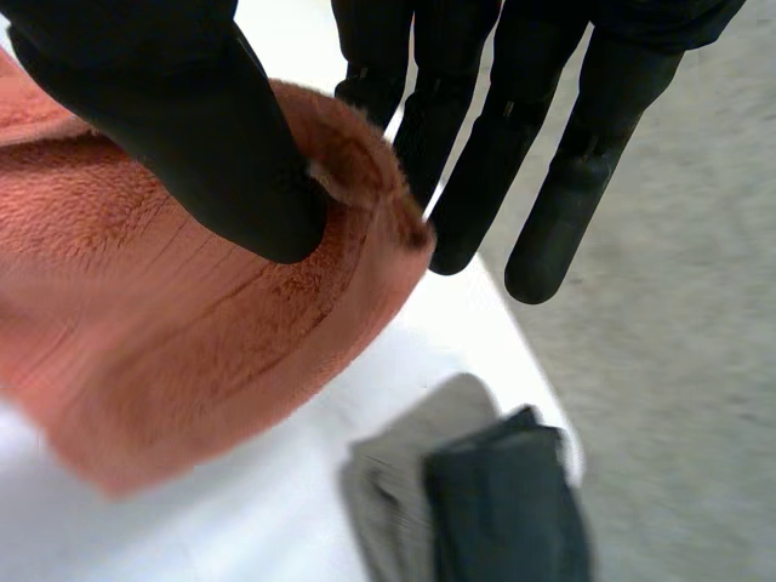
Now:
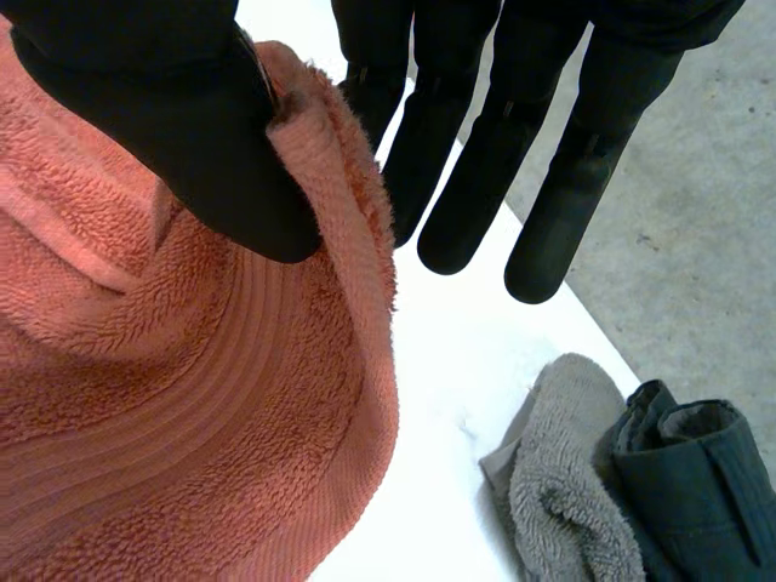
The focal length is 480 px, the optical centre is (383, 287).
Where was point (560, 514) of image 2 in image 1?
[381, 487]
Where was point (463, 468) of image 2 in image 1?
[331, 445]
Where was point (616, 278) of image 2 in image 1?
[552, 310]
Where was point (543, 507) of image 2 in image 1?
[370, 480]
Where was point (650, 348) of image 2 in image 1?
[572, 377]
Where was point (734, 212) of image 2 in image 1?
[651, 271]
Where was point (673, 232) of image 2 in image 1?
[602, 279]
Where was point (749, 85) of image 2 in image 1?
[674, 165]
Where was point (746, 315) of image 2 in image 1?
[651, 362]
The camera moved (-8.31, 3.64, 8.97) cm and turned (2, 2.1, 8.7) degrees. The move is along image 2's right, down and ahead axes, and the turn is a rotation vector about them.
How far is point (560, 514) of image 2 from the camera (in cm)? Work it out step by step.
Match in image 1: (381, 487)
Lens distortion: small
Corrected for the turn = (381, 487) rotated by (-2, -2.1, -8.7) degrees = (395, 506)
Parallax in x = 395 − 560 = -165 px
Pixels from centre = 395 − 383 = 12 px
Depth = (focal length × move right − pixels from centre × move ahead) / parallax = (480 × (-8.31) − 12 × 8.97) / (-165) = (-3988.8 − 107.64) / (-165) = -4096.44 / (-165) = 24.8 cm
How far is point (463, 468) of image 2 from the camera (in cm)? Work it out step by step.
Match in image 1: (331, 445)
Lens distortion: small
Corrected for the turn = (331, 445) rotated by (-2, -2.1, -8.7) degrees = (339, 472)
Parallax in x = 339 − 463 = -124 px
Pixels from centre = 339 − 383 = -44 px
Depth = (focal length × move right − pixels from centre × move ahead) / parallax = (480 × (-8.31) − (-44) × 8.97) / (-124) = (-3988.8 − (-394.68)) / (-124) = -3594.12 / (-124) = 29.0 cm
